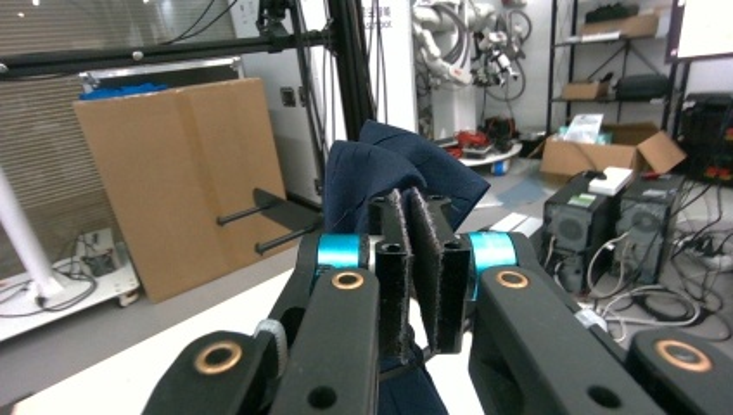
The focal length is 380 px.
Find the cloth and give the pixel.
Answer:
(381, 170)

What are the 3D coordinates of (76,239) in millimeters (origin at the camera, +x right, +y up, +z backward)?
(-1546, -174, -1993)

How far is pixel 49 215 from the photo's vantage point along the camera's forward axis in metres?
2.06

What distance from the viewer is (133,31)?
209.6 cm

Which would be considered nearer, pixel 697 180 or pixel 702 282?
pixel 702 282

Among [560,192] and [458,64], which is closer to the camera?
[560,192]

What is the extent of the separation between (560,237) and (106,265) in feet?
6.73

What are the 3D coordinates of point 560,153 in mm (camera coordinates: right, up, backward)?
(1200, 332, -2306)

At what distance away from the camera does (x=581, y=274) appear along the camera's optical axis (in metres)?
1.37

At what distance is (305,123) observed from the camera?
213.5cm

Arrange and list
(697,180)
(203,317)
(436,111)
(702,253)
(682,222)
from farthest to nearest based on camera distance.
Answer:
(436,111) > (697,180) > (682,222) > (702,253) > (203,317)

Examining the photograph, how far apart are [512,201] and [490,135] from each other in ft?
2.85

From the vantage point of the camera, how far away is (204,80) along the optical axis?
1.82m

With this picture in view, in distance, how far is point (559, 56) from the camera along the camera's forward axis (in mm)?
2846

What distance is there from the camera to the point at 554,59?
267.2cm

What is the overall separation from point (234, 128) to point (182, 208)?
1.413 ft

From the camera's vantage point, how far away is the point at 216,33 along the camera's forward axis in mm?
2177

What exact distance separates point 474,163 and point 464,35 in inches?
36.81
